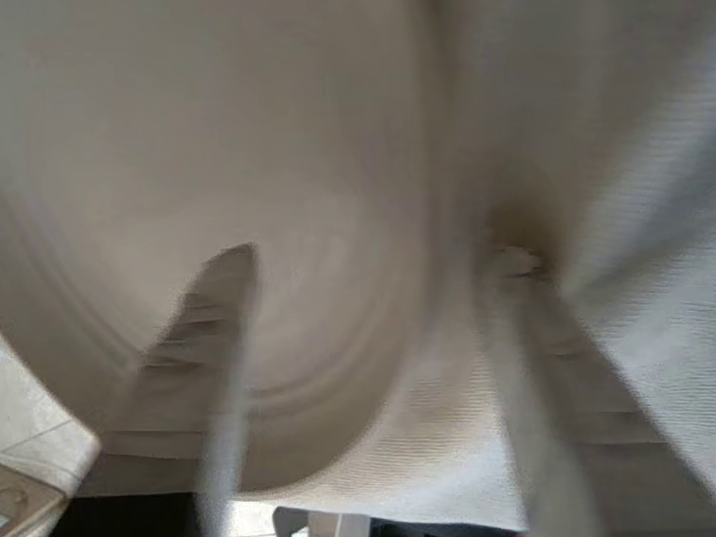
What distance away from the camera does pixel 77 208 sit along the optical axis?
20.0 centimetres

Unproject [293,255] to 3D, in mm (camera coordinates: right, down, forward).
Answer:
(-18, -4, 169)

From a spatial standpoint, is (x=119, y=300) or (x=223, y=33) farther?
(x=119, y=300)

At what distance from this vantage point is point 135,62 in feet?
0.553

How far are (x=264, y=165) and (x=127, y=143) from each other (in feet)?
0.163

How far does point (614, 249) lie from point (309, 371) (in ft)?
0.277

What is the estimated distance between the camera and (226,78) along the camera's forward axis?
15.8 cm

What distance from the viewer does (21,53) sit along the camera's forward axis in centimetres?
18.1

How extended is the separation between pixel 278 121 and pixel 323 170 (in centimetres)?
1.7

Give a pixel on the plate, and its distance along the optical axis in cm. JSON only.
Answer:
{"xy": [138, 142], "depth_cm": 18.1}

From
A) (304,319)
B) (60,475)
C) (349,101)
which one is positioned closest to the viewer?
(349,101)

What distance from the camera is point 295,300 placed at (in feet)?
0.565

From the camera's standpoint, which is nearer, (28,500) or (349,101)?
(349,101)

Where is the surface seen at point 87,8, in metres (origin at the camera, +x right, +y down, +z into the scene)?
(-0.074, -0.071, 0.165)

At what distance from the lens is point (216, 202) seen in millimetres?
178

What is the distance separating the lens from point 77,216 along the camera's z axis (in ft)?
0.662

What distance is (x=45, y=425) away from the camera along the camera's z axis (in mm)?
1292
